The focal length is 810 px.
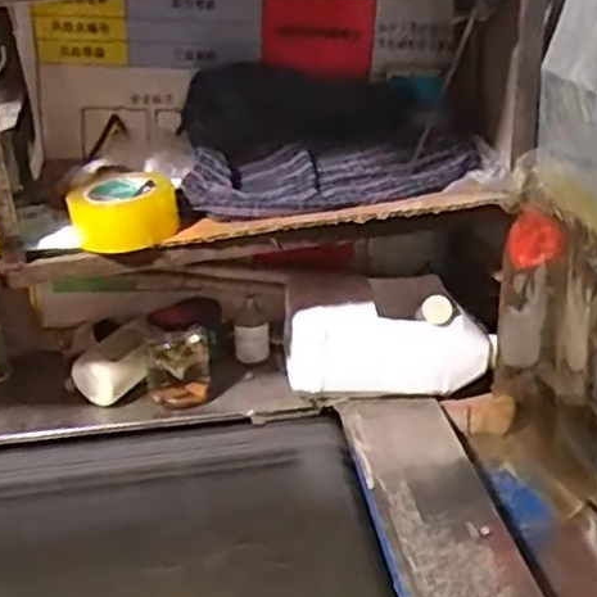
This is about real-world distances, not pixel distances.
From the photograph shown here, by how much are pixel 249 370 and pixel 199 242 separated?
31.5cm

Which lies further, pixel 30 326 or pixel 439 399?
pixel 30 326

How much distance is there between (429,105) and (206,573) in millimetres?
646

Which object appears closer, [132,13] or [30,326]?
[132,13]

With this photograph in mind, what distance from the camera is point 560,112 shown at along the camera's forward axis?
35.07 inches

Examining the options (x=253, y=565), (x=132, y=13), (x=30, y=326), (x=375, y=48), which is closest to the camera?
(x=253, y=565)

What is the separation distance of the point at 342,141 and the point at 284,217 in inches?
7.70

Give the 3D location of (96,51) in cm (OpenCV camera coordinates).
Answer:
(-25.3, -31.0, 101.9)

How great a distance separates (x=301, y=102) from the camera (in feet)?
3.468

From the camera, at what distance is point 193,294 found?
115.8 centimetres

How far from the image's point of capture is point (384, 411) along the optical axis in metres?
1.070

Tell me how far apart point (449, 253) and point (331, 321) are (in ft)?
0.816

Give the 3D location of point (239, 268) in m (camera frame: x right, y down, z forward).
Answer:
(-0.084, -0.042, 1.149)

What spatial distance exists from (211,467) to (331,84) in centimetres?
51.7

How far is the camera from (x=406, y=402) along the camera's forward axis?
107.6cm

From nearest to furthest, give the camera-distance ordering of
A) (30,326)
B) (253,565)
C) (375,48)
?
(253,565)
(375,48)
(30,326)

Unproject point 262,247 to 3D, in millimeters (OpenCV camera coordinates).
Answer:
(-41, -59, 926)

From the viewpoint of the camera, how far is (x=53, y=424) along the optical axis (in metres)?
1.044

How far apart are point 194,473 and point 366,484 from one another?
20.7cm

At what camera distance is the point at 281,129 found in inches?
42.02

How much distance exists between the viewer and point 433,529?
2.808 ft

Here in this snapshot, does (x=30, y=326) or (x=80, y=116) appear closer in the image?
(x=80, y=116)

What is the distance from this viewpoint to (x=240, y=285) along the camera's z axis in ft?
3.792
